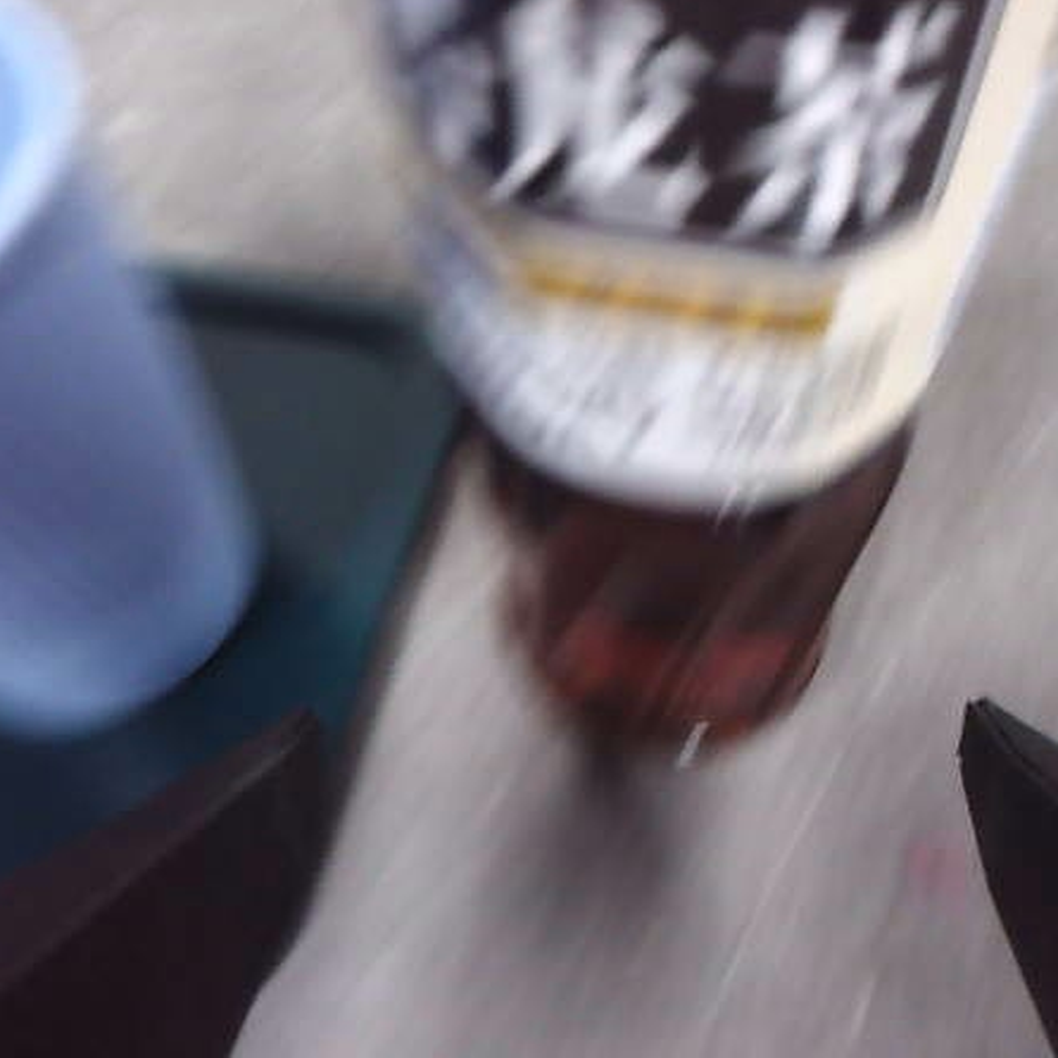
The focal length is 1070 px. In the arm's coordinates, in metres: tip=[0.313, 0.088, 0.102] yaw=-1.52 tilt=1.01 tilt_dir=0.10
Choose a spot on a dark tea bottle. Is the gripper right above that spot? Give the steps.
Dark tea bottle: pixel (695, 322)
Spot straight below the gripper: (674, 918)
Gap right in the image ≈ 0.006 m
Gap up in the image ≈ 0.016 m
Image right, in the arm's axes = (cos(yaw), sin(yaw)) = (cos(-1.52), sin(-1.52)) = (0.051, -0.999)
Image up, in the arm's axes = (-sin(yaw), cos(yaw)) = (0.999, 0.051)
Move = gap right × image right + gap up × image up = 0.006 × (0.051, -0.999) + 0.016 × (0.999, 0.051) = (0.016, -0.005) m
Target = tip + move = (0.313, 0.088) + (0.016, -0.005) = (0.329, 0.083) m
Distance to move = √(0.016² + (-0.005)²) = 0.017 m
Lined up (within 0.02 m)? 0.017 < 0.02, so yes
